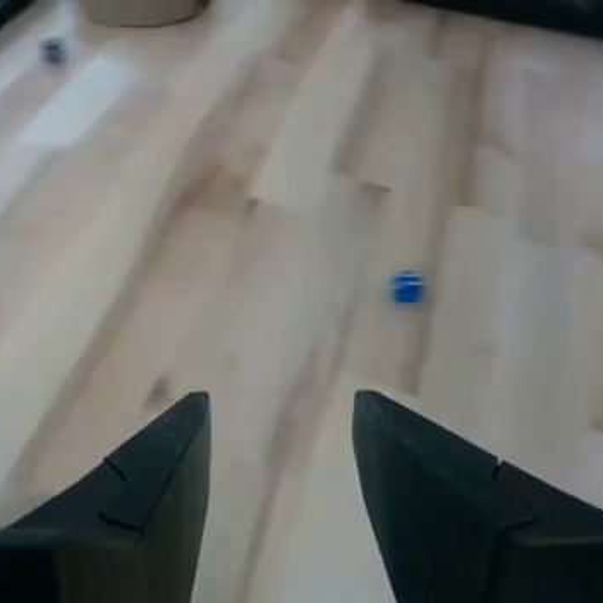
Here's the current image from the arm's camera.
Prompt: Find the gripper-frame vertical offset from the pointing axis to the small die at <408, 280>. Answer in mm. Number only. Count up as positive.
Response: -38

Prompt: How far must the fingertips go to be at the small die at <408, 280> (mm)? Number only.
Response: 239

